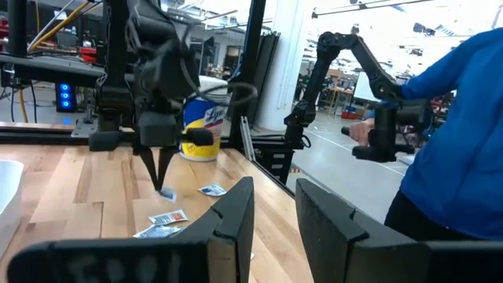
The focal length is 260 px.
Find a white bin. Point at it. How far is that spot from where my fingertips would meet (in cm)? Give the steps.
Where the fingertips would meet: pixel (277, 188), depth ≈ 11.0 cm
White bin: pixel (11, 167), depth ≈ 31.8 cm
Forward = object depth − fingertip depth = 31.8 − 11.0 = 20.8 cm
Right of the fingertips ≈ -31.6 cm
Down from the fingertips ≈ 1.1 cm
Distance = √(forward² + right² + down²) = √(20.8² + (-31.6)² + 1.1²) = 37.8 cm
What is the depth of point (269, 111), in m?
3.869
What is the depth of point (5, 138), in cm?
52.8
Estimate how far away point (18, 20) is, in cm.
80.0
